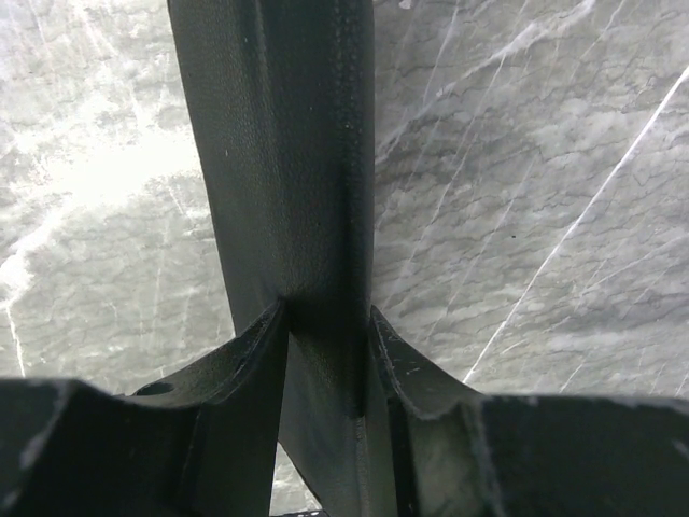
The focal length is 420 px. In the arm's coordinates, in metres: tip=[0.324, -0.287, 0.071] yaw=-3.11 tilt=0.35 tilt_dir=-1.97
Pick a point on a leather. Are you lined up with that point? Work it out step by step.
Leather: pixel (276, 70)
Going straight down, the gripper lands at: (326, 311)
Offset right in the picture ≈ -0.013 m
Offset up in the picture ≈ 0.077 m
Picture right, in the arm's axes = (cos(yaw), sin(yaw)) = (cos(-3.11), sin(-3.11)) = (-1.000, -0.032)
Picture up, in the arm's axes = (-sin(yaw), cos(yaw)) = (0.032, -1.000)
Move = offset right × picture right + offset up × picture up = -0.013 × (-1.000, -0.032) + 0.077 × (0.032, -1.000) = (0.015, -0.077) m
Goal = tip + move = (0.324, -0.287) + (0.015, -0.077) = (0.339, -0.364) m
Length of the move = √(0.015² + (-0.077)²) = 0.078 m
Lined up (within 0.02 m)? 0.078 ≥ 0.02, so no
